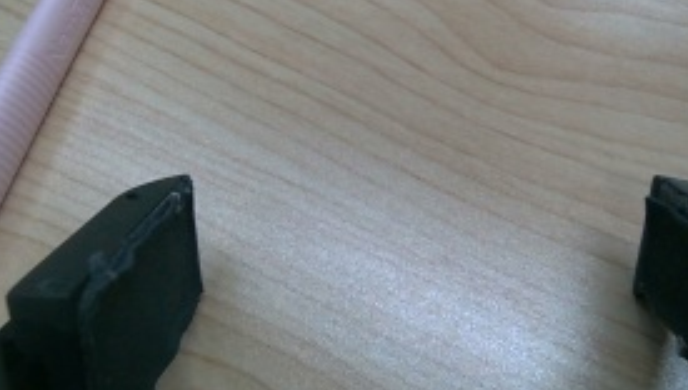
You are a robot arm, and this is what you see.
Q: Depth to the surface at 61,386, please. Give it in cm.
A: Approx. 6.4 centimetres
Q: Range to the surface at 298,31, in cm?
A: Approx. 13.2 centimetres
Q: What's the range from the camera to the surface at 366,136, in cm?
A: Approx. 11.8 centimetres
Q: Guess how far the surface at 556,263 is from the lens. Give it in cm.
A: Approx. 10.3 centimetres
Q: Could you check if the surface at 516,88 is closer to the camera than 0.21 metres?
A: Yes
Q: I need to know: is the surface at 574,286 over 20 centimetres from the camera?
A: No
